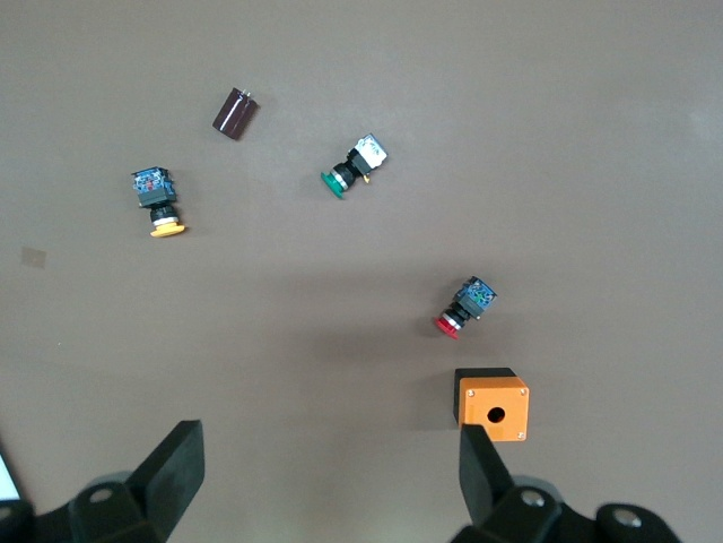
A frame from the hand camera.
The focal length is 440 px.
Range to pixel <700, 455>? about 60.9 cm
distance camera pixel <340, 404> about 59.1 cm
Taking 130 cm as the threshold, is pixel <533, 324> beyond it from the camera? Answer yes or no. no
Pixel <454, 215> closer than 100 cm to the lens? Answer yes or no. yes
how far pixel <533, 324> from pixel <604, 156> about 22.6 cm
How far away does pixel <604, 156> sit from the point where this was shot? about 53.5 cm
